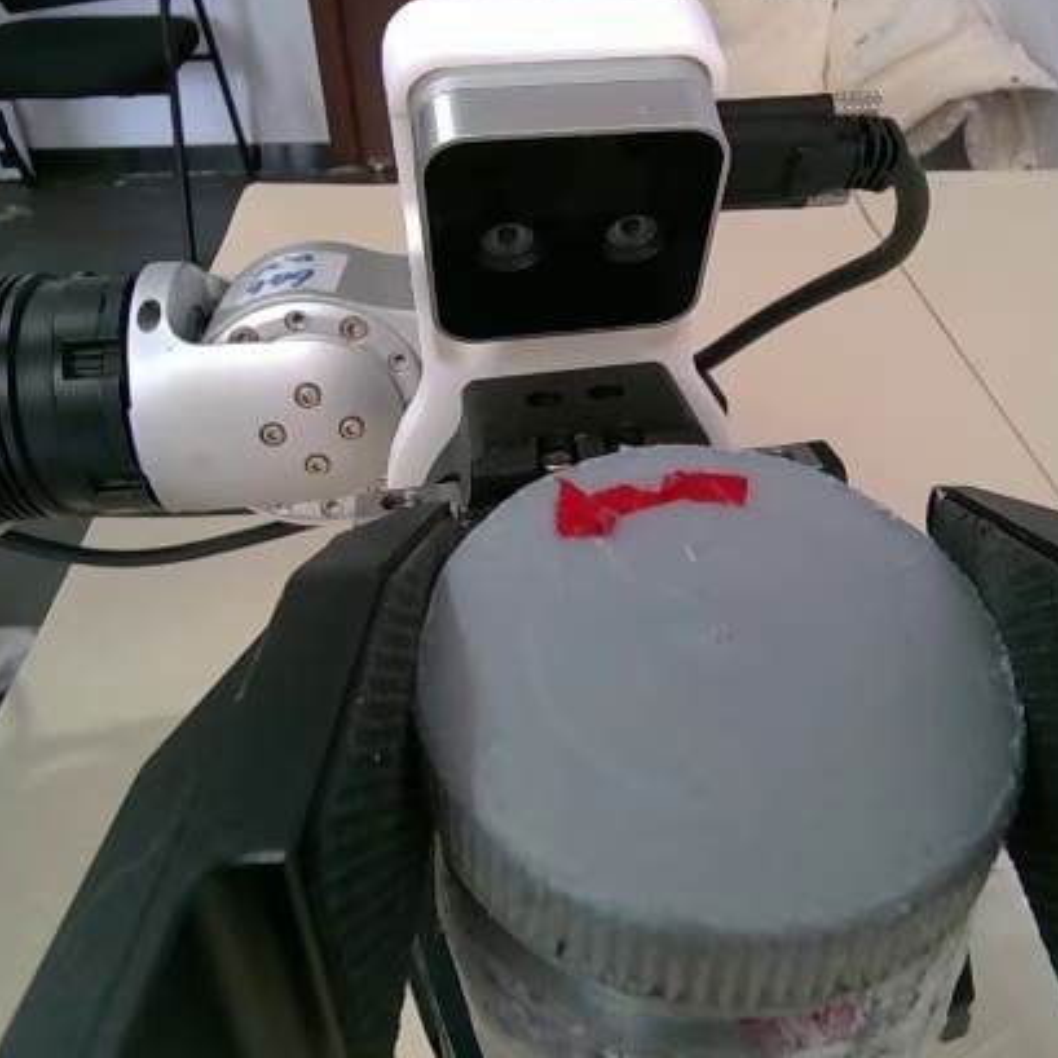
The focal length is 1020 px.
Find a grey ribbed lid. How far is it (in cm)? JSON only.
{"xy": [720, 733], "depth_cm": 7.3}
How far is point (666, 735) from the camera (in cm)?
7.2
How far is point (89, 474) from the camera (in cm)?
21.7
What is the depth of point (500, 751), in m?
0.072
